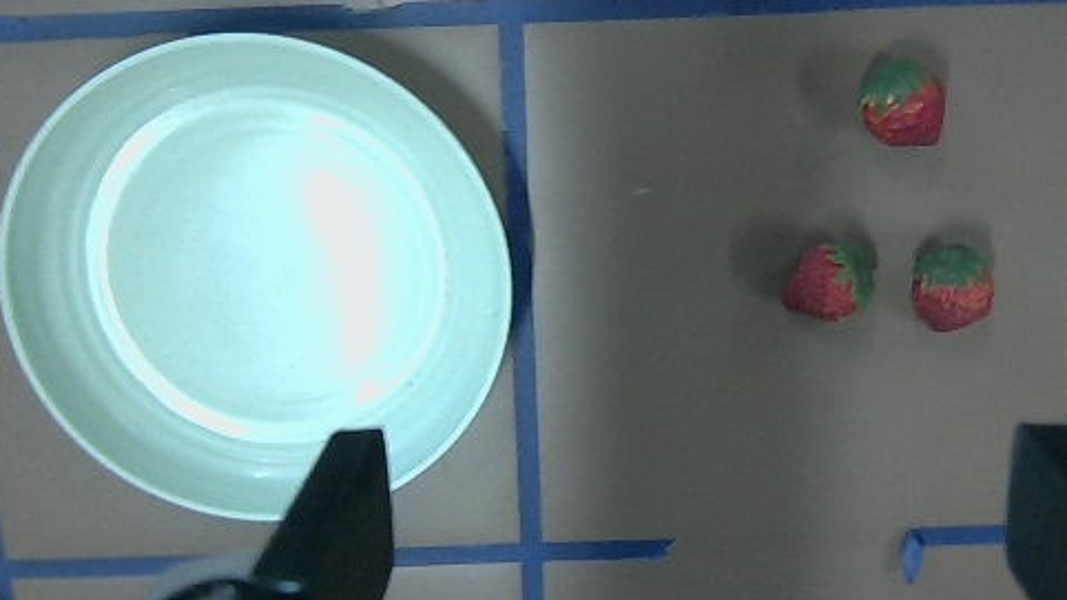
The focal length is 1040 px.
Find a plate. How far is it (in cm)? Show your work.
Position in the image: (253, 257)
Endpoints: (10, 334), (495, 210)
Size in the image = √((495 − 10)² + (334 − 210)²) = 501 px
True size ≈ 19.5 cm
Distance from the camera = focal length × true size ÷ size in the image = 1040 × 19.5 ÷ 501 = 40.5 cm
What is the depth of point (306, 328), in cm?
42.2
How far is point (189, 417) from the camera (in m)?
0.428
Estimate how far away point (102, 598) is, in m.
0.462
